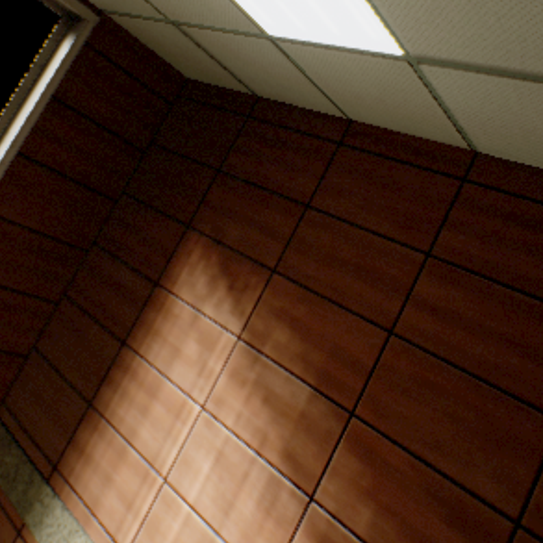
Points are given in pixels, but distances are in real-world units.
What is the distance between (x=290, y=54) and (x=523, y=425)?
2.38 meters

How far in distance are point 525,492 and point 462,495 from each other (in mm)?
306

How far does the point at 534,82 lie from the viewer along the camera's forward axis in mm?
2281

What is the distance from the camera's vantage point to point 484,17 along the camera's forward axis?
2014 mm

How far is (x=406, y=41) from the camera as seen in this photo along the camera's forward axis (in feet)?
8.22

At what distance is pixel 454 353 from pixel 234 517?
1.63 metres

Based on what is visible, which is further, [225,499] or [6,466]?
[6,466]

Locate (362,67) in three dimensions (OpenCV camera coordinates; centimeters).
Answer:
(49, -111, 305)

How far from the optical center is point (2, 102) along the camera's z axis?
15.1 feet

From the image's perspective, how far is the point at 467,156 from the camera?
11.3ft

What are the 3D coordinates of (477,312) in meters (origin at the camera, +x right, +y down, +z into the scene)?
(1.12, 0.21, 3.16)

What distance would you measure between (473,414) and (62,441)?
317 cm

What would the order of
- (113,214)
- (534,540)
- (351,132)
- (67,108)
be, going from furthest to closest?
(113,214), (67,108), (351,132), (534,540)

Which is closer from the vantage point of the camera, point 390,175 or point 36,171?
point 390,175

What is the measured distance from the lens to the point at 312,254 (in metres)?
3.94

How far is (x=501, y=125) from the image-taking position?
2.85 metres

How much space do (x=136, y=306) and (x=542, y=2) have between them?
12.4 ft

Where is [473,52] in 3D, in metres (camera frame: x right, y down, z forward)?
(0.84, -0.91, 2.30)

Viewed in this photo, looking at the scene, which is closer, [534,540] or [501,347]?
[534,540]

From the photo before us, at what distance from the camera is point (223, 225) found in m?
4.52

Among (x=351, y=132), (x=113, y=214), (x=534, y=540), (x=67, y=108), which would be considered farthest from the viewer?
(x=113, y=214)

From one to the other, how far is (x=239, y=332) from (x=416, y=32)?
93.6 inches

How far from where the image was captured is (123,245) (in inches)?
203
